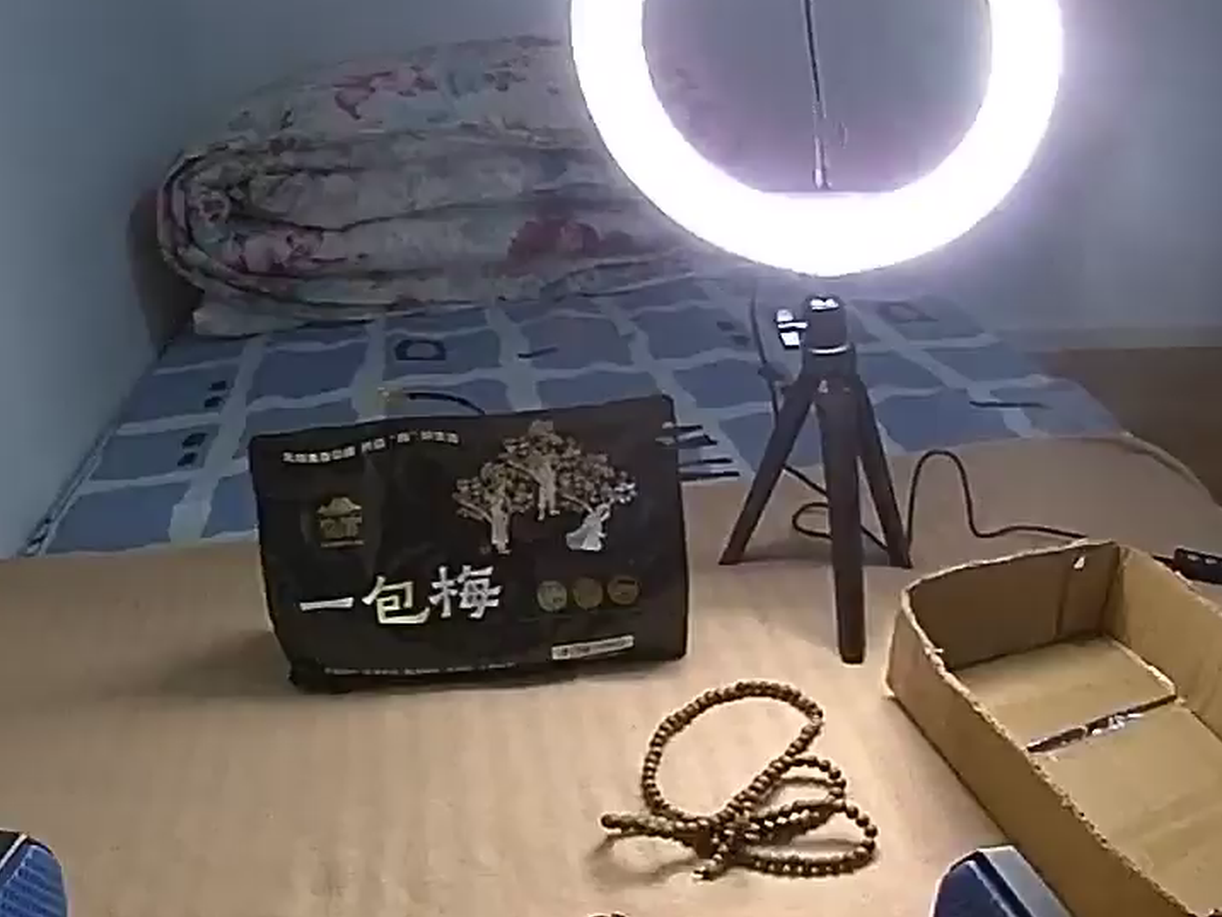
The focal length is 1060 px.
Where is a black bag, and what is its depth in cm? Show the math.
Location: (442, 540)
Edges: (262, 562), (684, 524)
Apparent size = √((684 - 262)² + (562 - 524)²) = 424 px
True size ≈ 23.4 cm
Distance from the camera = focal length · true size / apparent size = 1060 · 23.4 / 424 = 58.5 cm
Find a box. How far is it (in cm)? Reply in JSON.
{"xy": [1190, 794], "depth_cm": 43.1}
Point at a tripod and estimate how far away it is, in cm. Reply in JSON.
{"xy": [830, 385], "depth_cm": 57.4}
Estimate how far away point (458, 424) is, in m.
0.560
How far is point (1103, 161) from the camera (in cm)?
174.9
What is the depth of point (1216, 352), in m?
1.884
